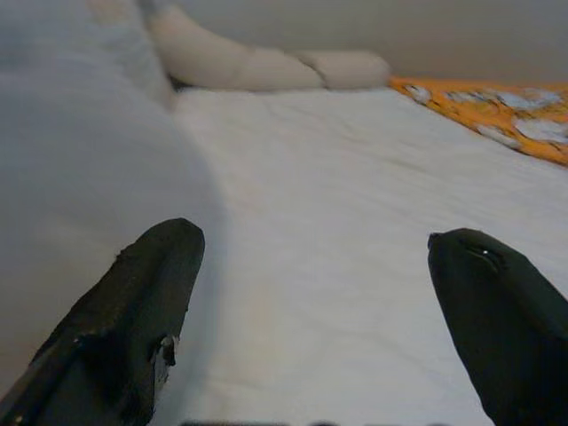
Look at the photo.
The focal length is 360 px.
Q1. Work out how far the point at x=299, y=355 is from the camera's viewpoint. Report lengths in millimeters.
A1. 278 mm

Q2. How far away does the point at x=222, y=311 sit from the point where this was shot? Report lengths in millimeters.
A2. 311 mm

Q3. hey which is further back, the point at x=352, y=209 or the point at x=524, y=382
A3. the point at x=352, y=209

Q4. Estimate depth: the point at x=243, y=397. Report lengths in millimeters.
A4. 245 mm

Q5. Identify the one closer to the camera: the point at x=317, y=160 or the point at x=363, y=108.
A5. the point at x=317, y=160

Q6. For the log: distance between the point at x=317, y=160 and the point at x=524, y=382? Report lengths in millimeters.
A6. 584 mm

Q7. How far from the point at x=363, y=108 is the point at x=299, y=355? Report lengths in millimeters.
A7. 765 mm

